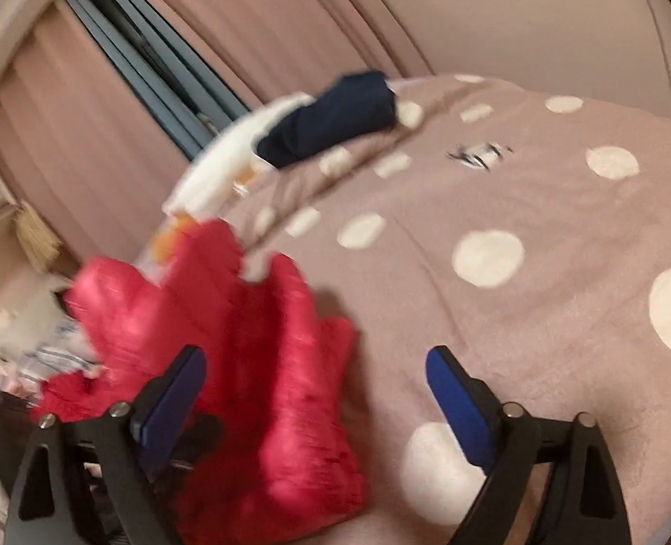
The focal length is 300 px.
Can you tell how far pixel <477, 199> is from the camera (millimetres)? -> Its depth is about 285 mm.
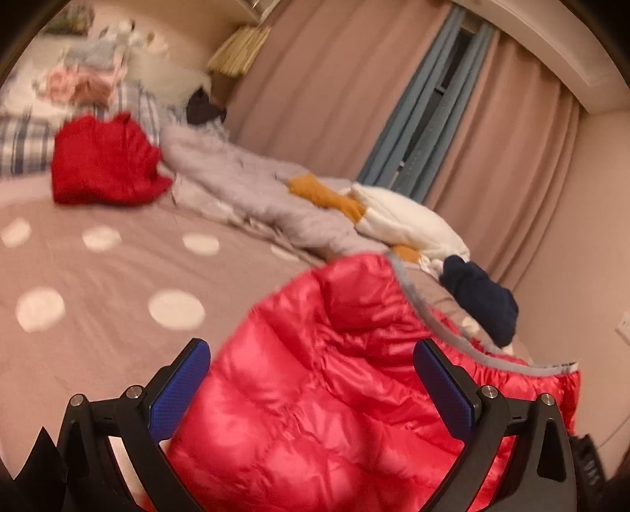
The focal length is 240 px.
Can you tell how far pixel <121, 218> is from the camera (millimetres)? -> Its depth is about 329 mm.
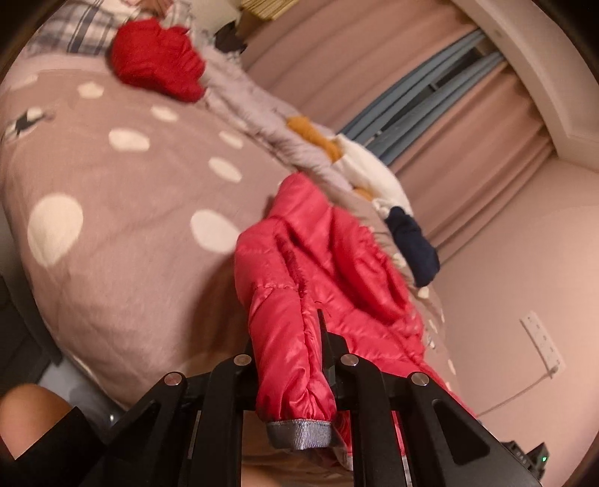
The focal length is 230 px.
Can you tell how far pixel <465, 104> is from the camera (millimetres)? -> Its depth is about 1000 mm.
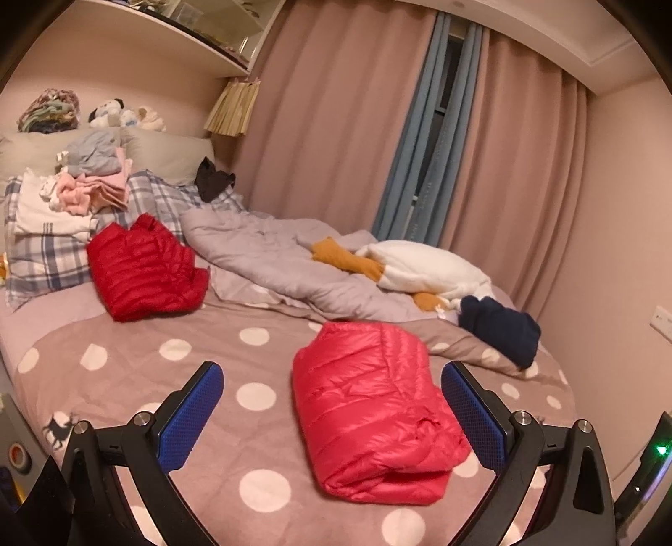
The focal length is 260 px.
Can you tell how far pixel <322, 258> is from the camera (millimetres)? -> Its depth is about 968 mm.
